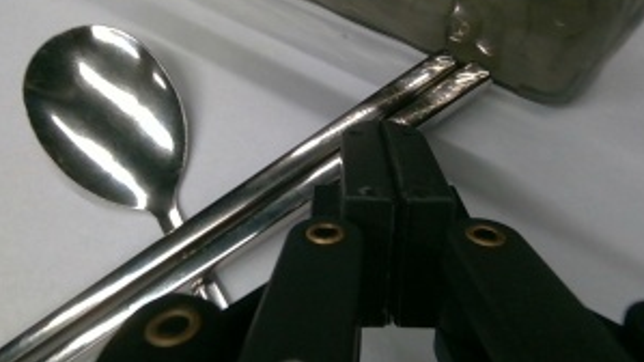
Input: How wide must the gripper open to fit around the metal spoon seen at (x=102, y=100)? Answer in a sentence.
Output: The real-world width of the metal spoon seen at (x=102, y=100) is close to 3.4 cm.
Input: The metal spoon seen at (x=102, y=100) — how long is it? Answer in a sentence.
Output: The true length of the metal spoon seen at (x=102, y=100), not its pixel size, is 5.1 cm.
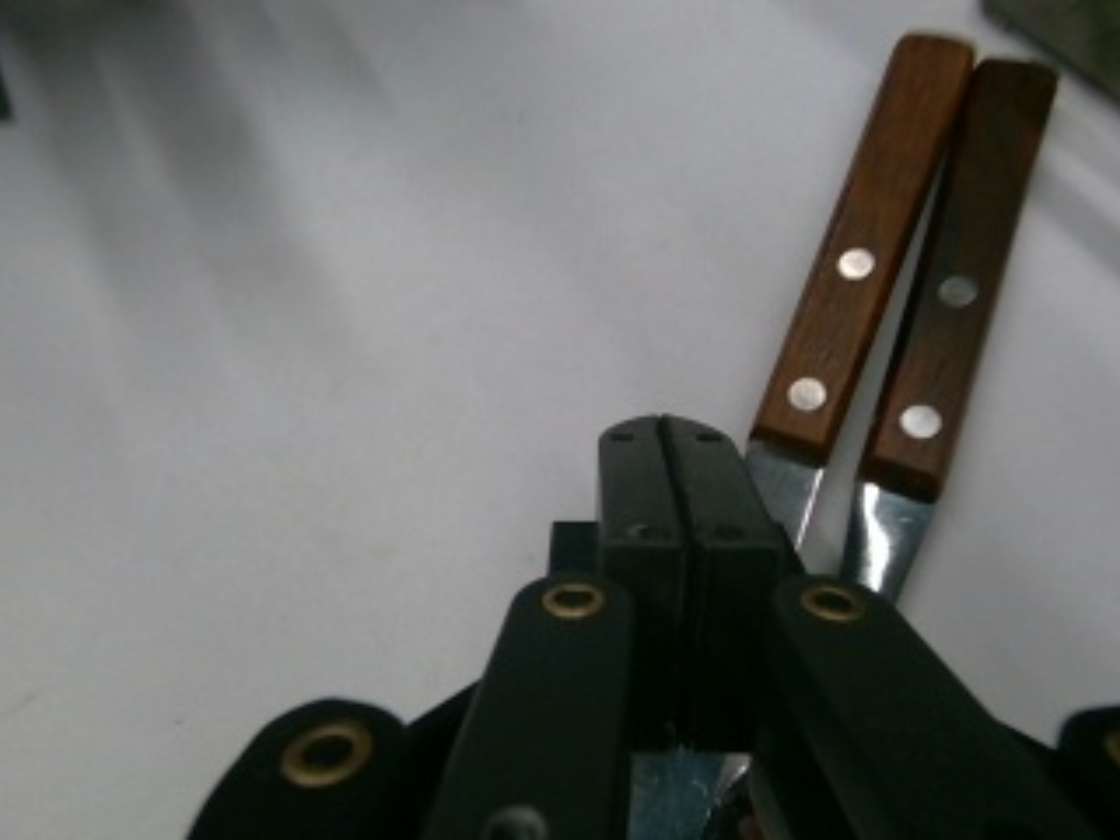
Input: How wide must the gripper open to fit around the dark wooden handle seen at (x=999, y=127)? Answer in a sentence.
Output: The real-world width of the dark wooden handle seen at (x=999, y=127) is close to 1.3 cm.
